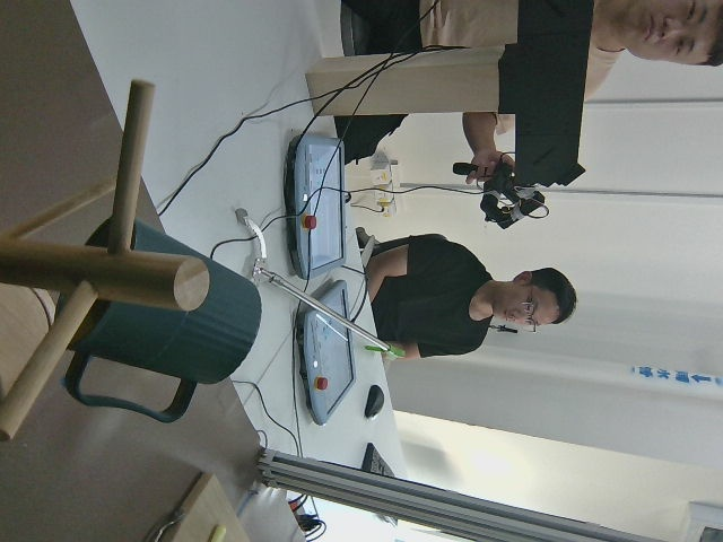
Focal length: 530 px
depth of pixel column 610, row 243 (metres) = 2.6
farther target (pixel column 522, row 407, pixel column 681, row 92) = pixel column 522, row 407
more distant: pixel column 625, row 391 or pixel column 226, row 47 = pixel column 625, row 391
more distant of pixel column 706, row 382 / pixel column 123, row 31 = pixel column 706, row 382
